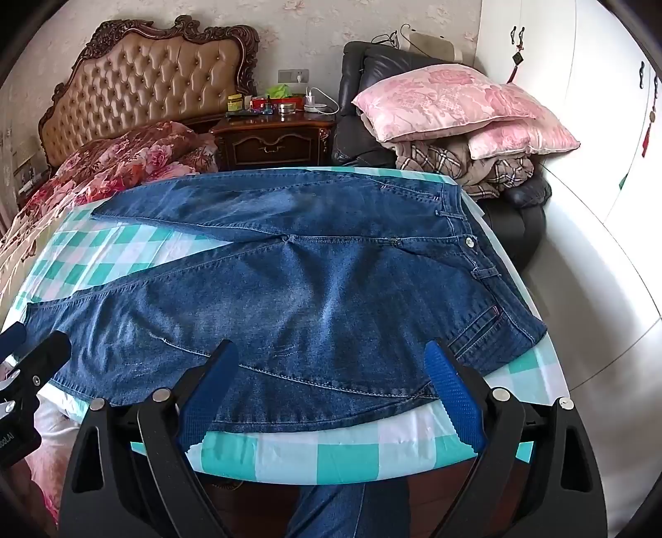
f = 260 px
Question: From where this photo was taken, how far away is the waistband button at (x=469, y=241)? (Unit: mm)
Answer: 359 mm

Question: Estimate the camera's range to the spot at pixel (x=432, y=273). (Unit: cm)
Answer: 32.2 cm

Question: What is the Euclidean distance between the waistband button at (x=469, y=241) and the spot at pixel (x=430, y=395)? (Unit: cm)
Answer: 25.1 cm

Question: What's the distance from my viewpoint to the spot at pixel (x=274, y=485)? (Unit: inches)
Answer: 6.7 in

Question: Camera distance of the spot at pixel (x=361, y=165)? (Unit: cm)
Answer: 67.7 cm

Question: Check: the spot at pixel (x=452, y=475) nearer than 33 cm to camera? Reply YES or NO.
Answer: YES

